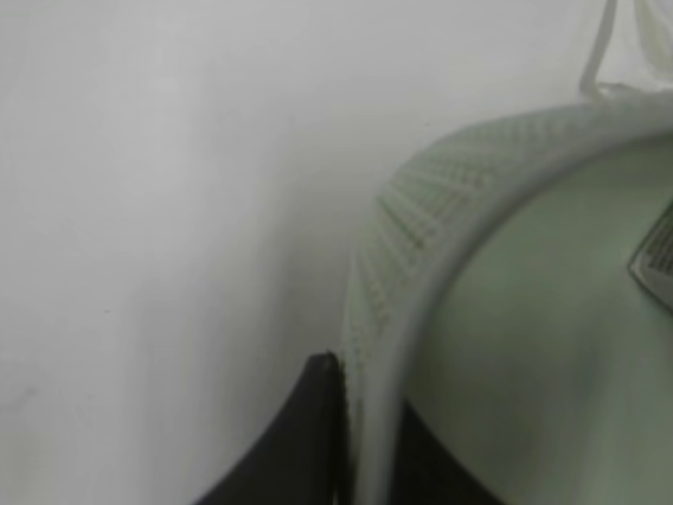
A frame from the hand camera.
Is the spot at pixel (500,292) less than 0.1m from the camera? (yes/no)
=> No.
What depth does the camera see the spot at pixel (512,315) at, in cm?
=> Maybe 16.7cm.
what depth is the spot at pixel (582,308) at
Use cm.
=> 17.0cm, roughly.
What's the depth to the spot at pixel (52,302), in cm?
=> Roughly 20.6cm from the viewpoint.
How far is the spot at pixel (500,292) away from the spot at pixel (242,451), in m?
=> It comes to 0.120m.
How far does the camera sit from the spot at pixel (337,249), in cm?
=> Roughly 21.2cm from the viewpoint.
